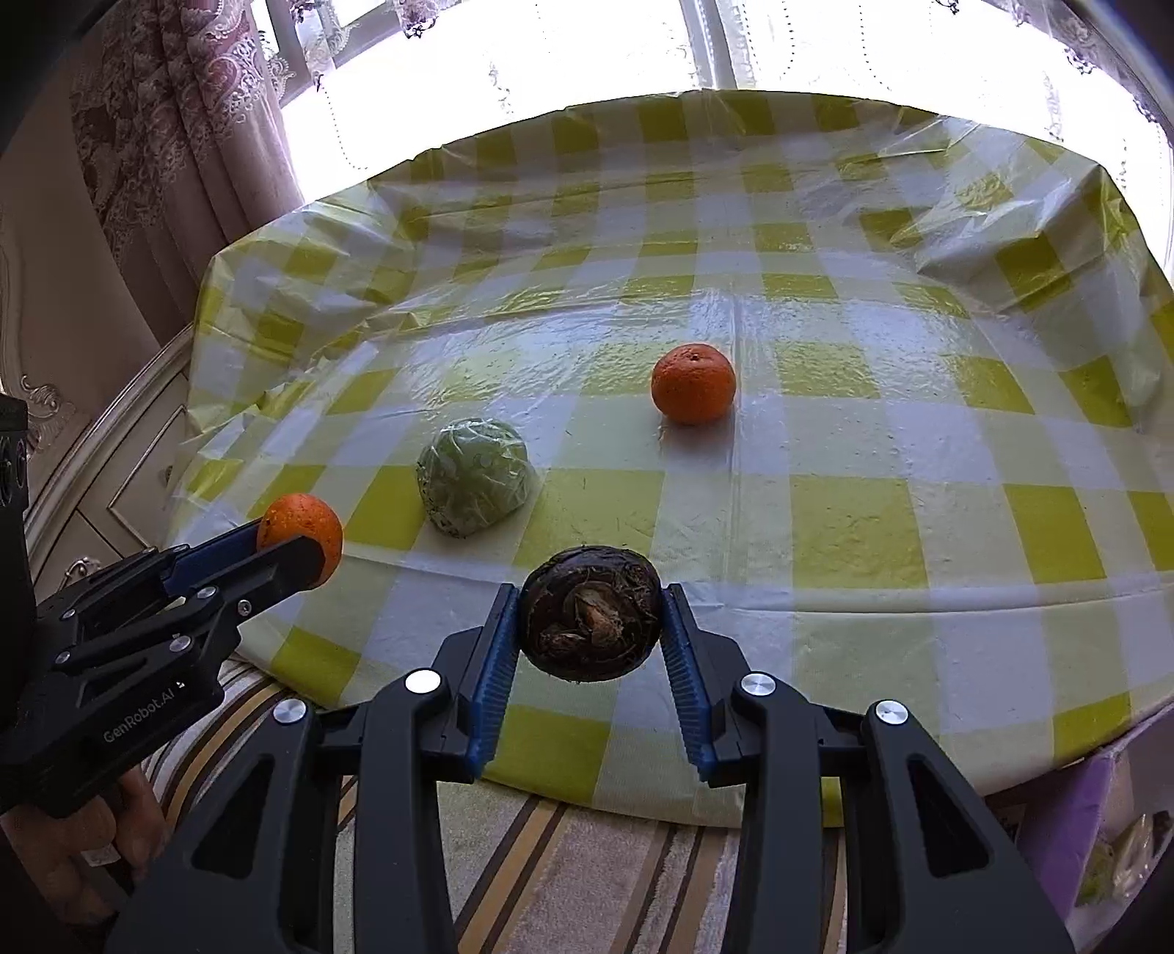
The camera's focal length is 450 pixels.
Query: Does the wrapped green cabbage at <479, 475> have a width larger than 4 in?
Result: no
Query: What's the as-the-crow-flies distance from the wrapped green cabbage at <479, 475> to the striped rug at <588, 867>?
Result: About 15.7 cm.
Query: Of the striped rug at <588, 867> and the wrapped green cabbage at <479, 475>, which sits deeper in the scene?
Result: The farther one is the wrapped green cabbage.
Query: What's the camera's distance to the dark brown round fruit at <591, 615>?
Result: I'd estimate 10.5 cm.
